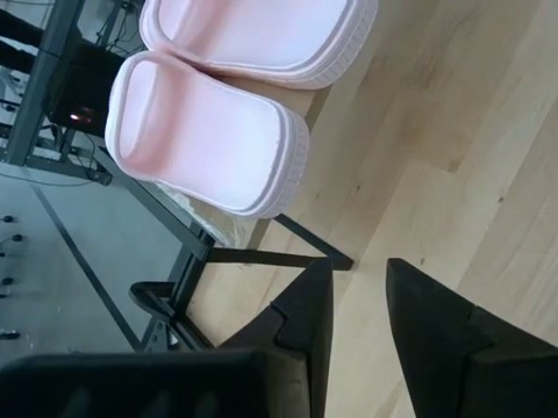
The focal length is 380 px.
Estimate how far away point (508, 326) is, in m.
0.067
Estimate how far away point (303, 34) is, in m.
0.218
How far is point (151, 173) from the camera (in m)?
0.285
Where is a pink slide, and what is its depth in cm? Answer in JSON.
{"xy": [202, 137], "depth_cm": 26.8}
